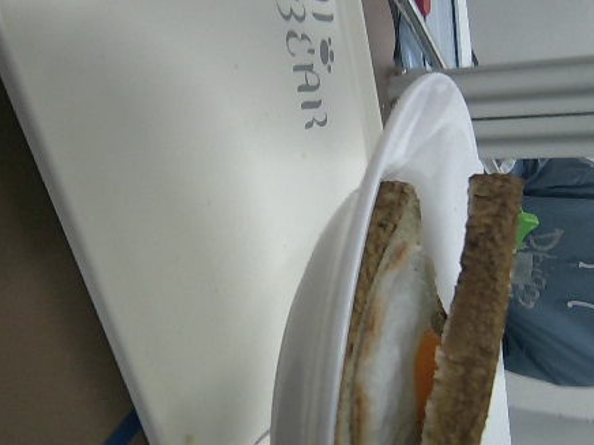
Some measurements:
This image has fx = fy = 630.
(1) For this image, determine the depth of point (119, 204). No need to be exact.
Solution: about 0.23 meters
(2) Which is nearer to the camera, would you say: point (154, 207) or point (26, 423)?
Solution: point (26, 423)
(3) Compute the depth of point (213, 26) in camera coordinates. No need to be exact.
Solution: about 0.28 meters
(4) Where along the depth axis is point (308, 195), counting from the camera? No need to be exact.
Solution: about 0.37 meters
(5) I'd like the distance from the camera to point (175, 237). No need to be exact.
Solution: about 0.26 meters
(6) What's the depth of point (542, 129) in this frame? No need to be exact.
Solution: about 0.44 meters
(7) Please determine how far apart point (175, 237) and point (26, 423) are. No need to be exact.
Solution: about 0.09 meters
